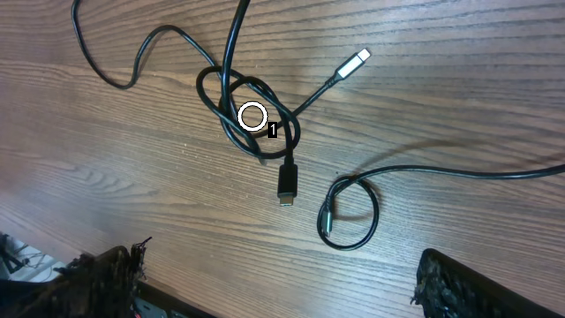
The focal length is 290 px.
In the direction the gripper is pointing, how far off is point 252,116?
21.3cm.

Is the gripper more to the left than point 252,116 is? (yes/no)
No.

